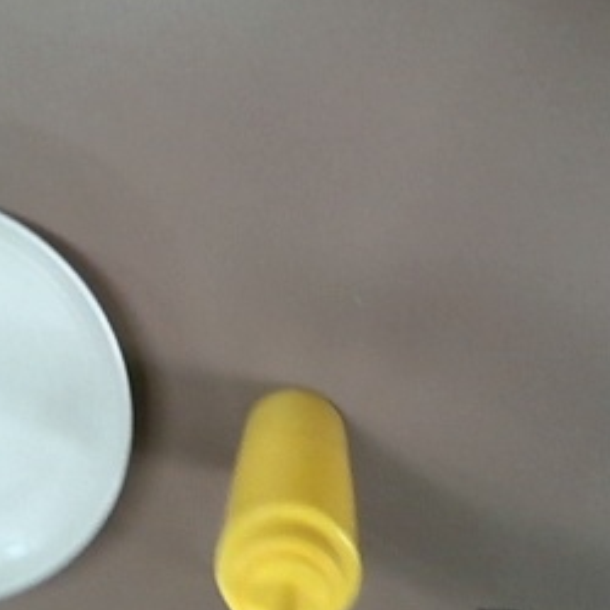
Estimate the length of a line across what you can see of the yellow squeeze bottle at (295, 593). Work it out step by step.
Real size ≈ 4.2 cm
Edge pixels: (229, 602), (357, 586)
Size in pixels = sqrt((357 - 229)^2 + (602 - 586)^2) = 129 px
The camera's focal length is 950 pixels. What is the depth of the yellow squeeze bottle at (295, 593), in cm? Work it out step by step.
Depth = focal length * real size / size in pixels = 950 * 4.2 / 129 = 30.9 cm
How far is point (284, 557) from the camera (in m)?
0.298
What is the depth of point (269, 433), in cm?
39.1
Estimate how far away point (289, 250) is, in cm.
42.9
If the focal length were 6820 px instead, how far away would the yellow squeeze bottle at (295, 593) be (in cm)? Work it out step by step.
Depth = focal length * real size / size in pixels = 6820 * 4.2 / 129 = 222.0 cm
